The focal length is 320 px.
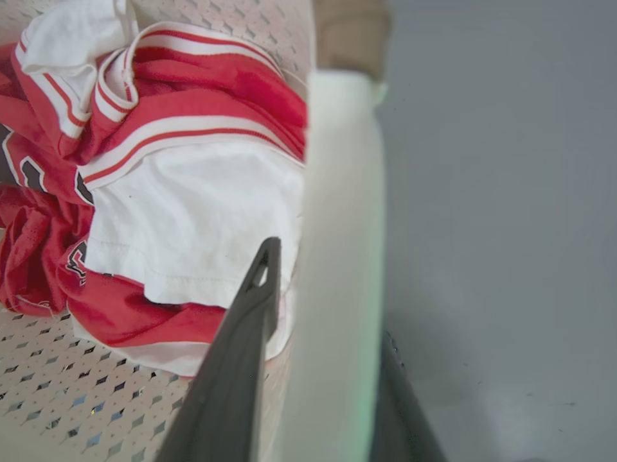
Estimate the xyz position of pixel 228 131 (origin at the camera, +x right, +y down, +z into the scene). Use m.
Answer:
(-0.042, -0.052, 0.162)

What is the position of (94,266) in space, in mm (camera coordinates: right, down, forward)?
(-121, 20, 174)

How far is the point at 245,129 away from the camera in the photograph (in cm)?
16.4

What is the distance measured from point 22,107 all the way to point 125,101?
0.252ft

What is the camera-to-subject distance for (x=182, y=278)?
0.167m

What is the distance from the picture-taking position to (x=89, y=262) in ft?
0.568

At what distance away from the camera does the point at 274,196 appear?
167 millimetres

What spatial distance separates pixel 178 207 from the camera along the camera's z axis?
16.3 cm

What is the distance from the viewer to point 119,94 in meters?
0.164

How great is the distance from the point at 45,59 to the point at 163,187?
0.098 meters

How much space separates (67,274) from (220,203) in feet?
0.351

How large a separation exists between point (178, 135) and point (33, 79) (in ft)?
0.310

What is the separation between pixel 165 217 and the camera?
0.164 m

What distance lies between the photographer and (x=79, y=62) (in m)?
0.162

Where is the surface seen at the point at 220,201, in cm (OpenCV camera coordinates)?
(-4.7, -1.6, 16.7)

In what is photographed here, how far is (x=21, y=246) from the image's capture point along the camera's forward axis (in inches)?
7.60

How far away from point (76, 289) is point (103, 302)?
21mm

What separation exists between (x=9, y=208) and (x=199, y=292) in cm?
15.2
